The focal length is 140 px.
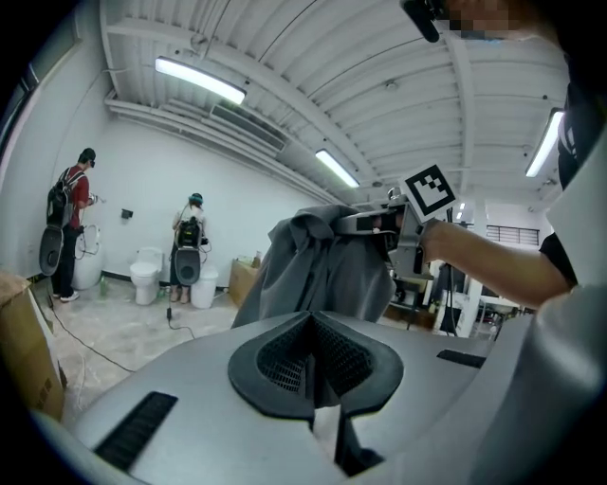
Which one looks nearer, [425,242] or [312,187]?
[425,242]

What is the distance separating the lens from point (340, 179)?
3.151 m

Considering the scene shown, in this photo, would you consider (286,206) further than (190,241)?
Yes

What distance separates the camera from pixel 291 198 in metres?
3.244

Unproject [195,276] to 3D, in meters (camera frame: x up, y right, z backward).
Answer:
(-0.415, -1.414, -1.505)

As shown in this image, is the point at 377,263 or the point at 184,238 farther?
the point at 184,238

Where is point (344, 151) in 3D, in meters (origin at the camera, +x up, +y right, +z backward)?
(1.458, 0.567, -2.004)

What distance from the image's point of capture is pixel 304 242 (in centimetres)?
18.5

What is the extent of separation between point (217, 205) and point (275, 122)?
1.661 metres

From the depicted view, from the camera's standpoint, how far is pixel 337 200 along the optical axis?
3.643 meters

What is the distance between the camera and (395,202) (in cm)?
16.8

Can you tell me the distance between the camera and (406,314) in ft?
7.935

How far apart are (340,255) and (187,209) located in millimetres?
2212

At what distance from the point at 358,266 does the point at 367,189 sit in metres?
3.712

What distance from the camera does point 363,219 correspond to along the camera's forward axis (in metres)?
0.192

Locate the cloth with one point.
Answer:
[322,276]

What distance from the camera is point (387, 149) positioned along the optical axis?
189.1cm

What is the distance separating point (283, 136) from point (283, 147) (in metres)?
0.225
